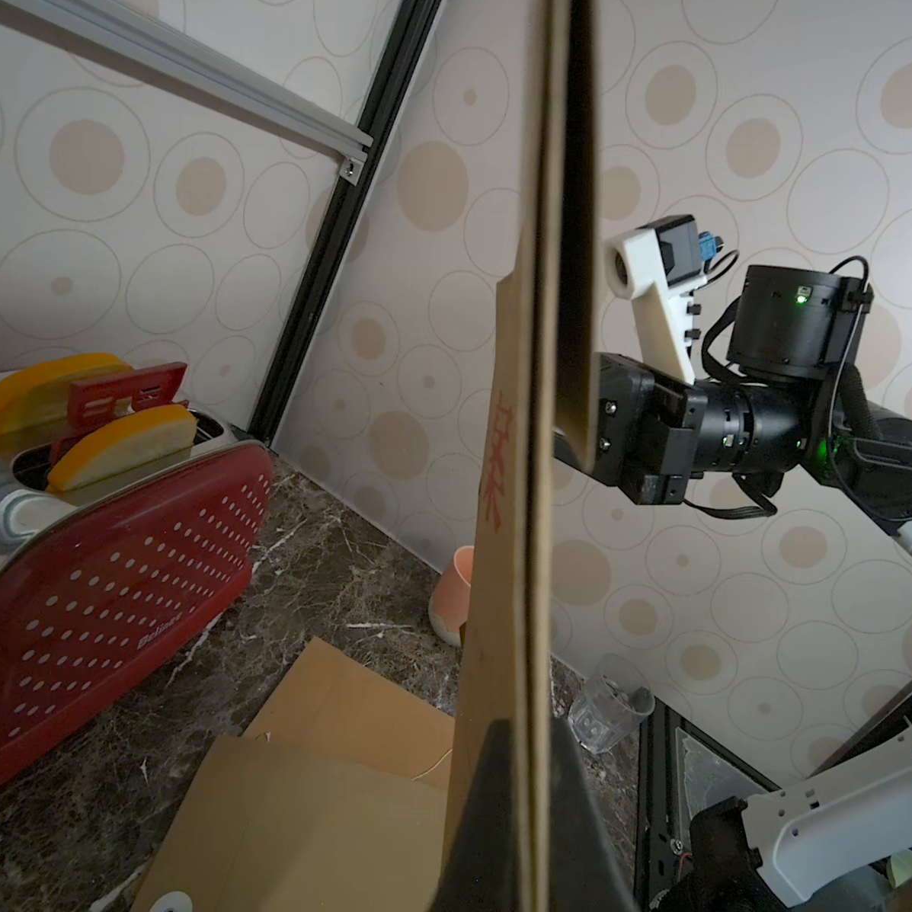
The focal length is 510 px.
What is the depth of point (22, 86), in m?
0.36
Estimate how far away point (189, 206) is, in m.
0.53
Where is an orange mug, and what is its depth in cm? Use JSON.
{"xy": [449, 605], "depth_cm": 64.2}
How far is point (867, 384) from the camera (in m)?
0.63
